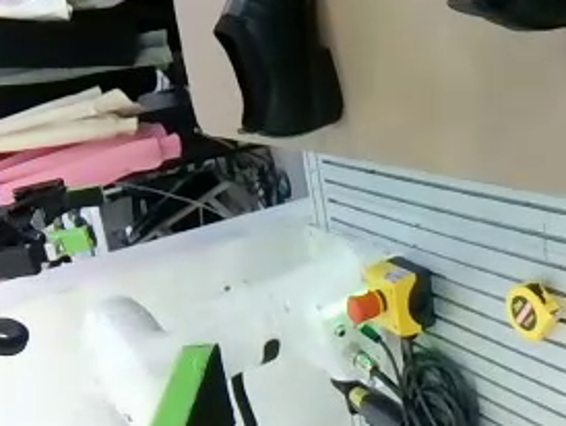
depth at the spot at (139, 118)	2.035 m
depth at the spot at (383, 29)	0.638 m
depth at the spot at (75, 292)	1.977 m
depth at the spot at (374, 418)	1.113 m
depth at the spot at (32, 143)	1.914 m
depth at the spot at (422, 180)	0.904 m
